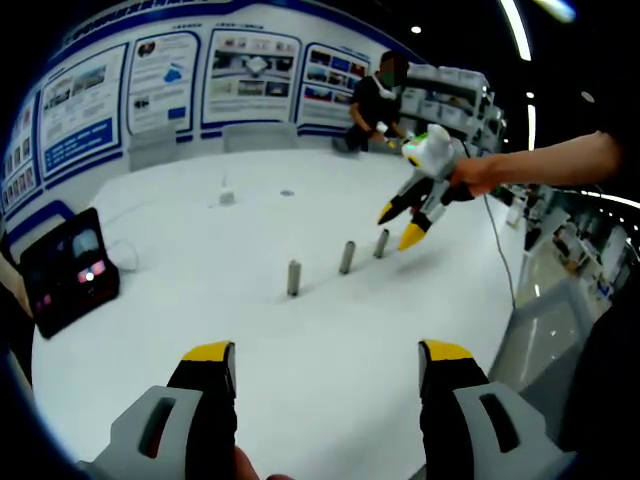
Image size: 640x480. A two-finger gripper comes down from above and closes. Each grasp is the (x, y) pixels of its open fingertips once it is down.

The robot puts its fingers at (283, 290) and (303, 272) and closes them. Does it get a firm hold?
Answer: Yes

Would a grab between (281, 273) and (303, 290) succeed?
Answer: Yes

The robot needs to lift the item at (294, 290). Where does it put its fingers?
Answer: [[281, 294], [304, 268]]

